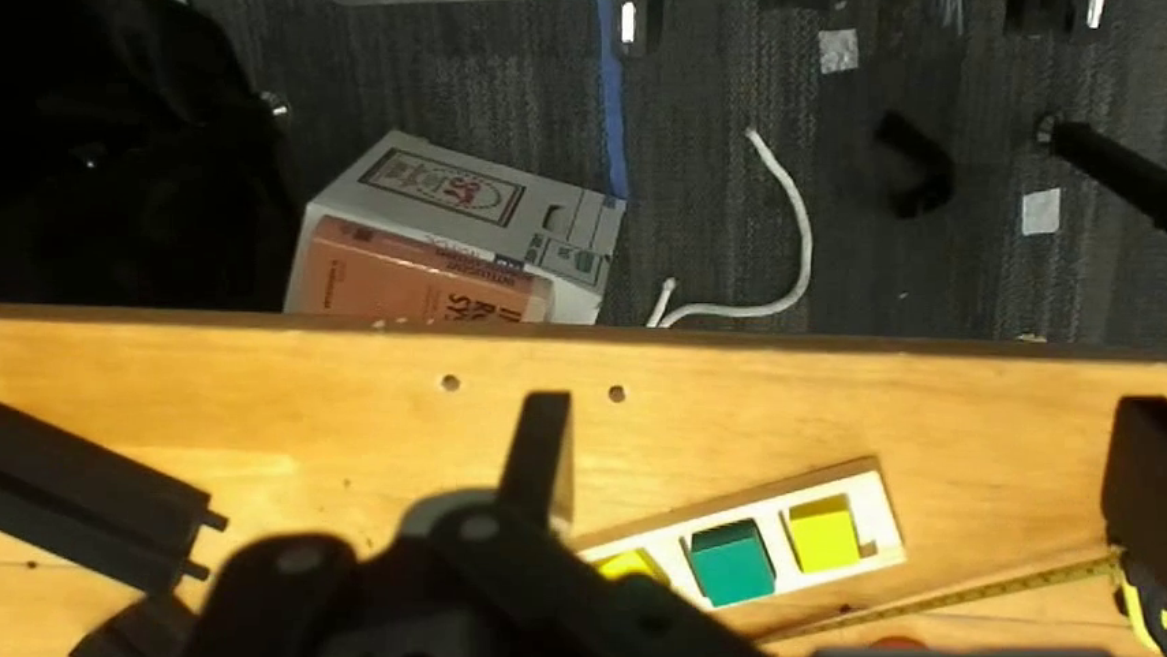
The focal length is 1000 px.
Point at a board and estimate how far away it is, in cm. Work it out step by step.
Pixel: (871, 499)
Edges: (729, 499), (756, 601)
Size in the image = √((756 - 729)² + (601 - 499)²) = 106 px
Actual size ≈ 5.2 cm
Distance from the camera = focal length × actual size / size in the image = 1000 × 5.2 / 106 = 49.1 cm
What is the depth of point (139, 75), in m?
1.292
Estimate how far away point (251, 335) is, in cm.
48.0
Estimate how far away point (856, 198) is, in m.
1.302
